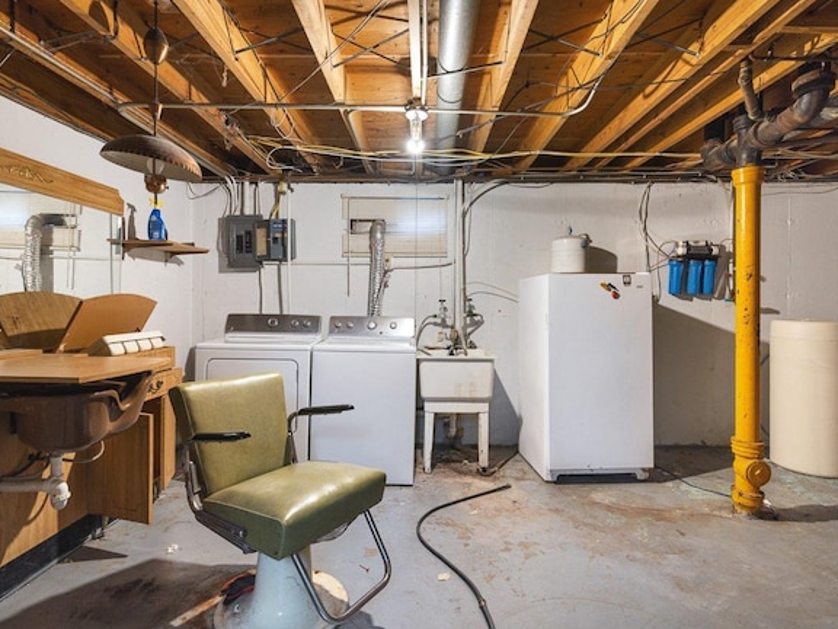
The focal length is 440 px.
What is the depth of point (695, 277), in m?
3.404
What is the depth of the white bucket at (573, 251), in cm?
319.7
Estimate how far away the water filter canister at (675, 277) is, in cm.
340.7
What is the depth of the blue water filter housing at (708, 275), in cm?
339.5
